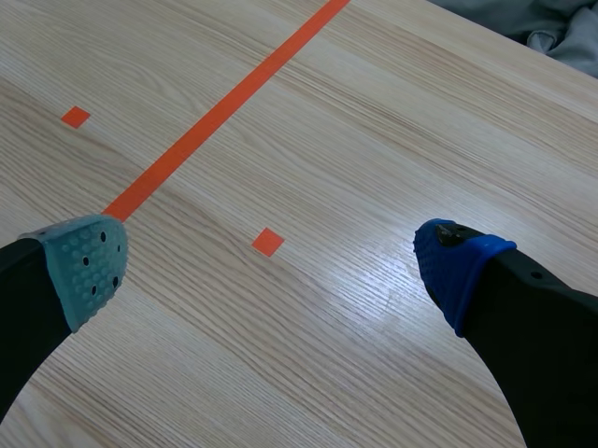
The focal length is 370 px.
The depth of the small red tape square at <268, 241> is 30.5 cm.
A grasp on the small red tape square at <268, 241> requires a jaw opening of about 2.0 cm.
